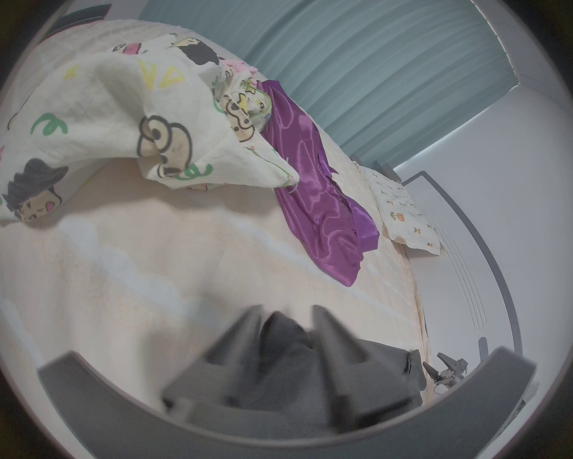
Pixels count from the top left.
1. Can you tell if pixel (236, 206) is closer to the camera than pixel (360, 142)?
Yes.
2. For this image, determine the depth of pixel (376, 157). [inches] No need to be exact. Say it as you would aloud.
Fifty-one inches.
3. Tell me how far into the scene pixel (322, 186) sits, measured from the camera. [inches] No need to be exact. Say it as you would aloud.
Eight inches.
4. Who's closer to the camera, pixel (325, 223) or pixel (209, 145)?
Pixel (209, 145).
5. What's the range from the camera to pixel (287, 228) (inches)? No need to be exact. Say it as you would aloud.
Seven inches.
